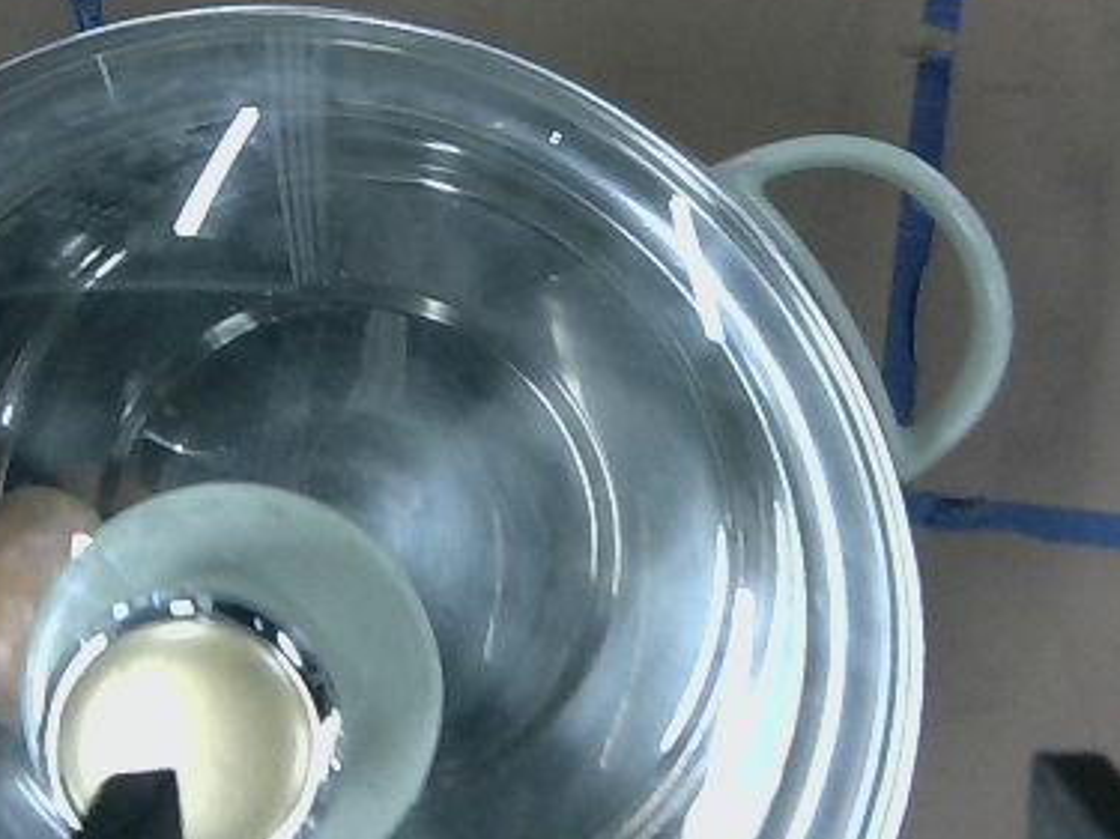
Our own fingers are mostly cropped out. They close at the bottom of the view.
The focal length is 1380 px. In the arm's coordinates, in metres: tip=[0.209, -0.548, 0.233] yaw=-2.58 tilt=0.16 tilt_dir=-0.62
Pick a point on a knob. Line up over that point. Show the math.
Knob: pixel (225, 694)
Spot straight below the gripper: (593, 563)
Offset right in the image ≈ -0.053 m
Offset up in the image ≈ 0.004 m
Image right, in the arm's axes = (cos(yaw), sin(yaw)) = (cos(-2.58), sin(-2.58)) = (-0.846, -0.533)
Image up, in the arm's axes = (-sin(yaw), cos(yaw)) = (0.533, -0.846)
Move = offset right × image right + offset up × image up = -0.053 × (-0.846, -0.533) + 0.004 × (0.533, -0.846) = (0.047, 0.025) m
New position = tip + move = (0.209, -0.548) + (0.047, 0.025) = (0.256, -0.523) m
Distance to move = √(0.047² + 0.025²) = 0.053 m
Lined up already (within 0.02 m)? 0.053 ≥ 0.02, so no
